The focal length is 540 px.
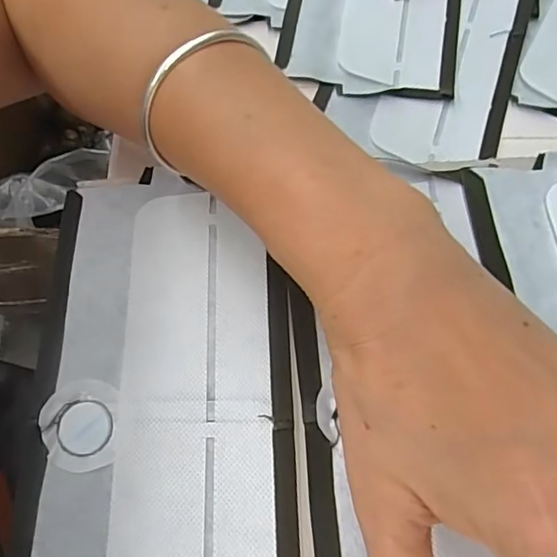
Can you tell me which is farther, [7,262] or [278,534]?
[7,262]

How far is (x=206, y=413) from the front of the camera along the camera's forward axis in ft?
0.723

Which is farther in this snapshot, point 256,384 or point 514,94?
point 514,94

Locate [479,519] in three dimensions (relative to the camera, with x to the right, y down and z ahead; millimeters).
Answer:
(57, 70, 159)

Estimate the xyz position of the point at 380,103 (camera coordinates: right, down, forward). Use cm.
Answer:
(5.9, -10.3, 32.1)

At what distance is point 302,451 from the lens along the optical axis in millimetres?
216

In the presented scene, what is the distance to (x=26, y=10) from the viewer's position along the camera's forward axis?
0.710ft

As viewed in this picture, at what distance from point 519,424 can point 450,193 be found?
137mm

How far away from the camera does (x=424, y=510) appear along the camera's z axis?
0.533 ft

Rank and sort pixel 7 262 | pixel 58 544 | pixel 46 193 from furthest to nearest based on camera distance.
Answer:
pixel 46 193
pixel 7 262
pixel 58 544

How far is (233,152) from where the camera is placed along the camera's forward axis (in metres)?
0.187

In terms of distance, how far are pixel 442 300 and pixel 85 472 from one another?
150mm

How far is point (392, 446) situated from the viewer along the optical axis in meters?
0.163

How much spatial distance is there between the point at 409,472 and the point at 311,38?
0.895 feet

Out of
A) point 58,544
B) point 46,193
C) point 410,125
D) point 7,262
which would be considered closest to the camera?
point 58,544

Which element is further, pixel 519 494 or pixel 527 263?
pixel 527 263

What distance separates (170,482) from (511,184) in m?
0.208

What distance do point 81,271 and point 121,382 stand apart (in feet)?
0.183

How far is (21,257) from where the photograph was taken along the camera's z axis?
0.358m

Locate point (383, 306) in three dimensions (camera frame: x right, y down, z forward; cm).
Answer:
(3.1, 0.9, 16.6)

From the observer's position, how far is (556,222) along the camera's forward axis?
0.262 meters

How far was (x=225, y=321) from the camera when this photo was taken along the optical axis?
9.41 inches
